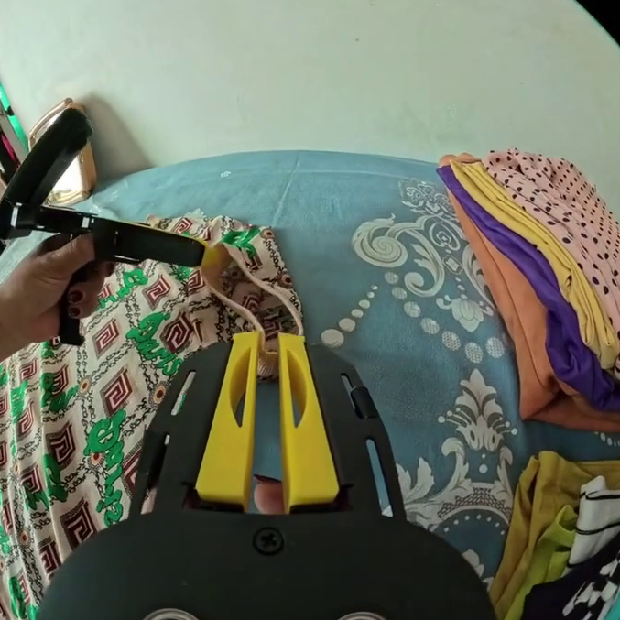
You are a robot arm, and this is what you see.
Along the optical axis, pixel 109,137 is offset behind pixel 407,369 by 0.394 meters.
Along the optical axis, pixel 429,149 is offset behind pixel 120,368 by 0.302 meters.
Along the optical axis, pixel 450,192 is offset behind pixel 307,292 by 0.107 meters.
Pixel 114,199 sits 0.580 meters from the camera.
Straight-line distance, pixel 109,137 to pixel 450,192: 1.042 meters.
